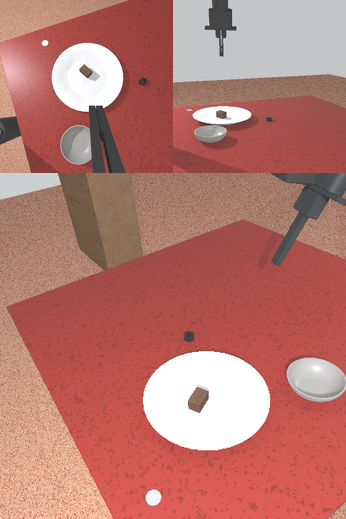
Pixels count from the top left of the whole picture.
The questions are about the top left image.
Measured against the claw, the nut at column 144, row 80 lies right.
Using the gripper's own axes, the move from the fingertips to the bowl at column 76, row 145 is 0.040 m left, 0.231 m down and 0.205 m forward.
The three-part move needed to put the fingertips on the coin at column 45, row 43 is 0.169 m left, 0.104 m up and 0.370 m forward.
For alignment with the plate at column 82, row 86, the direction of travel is left.
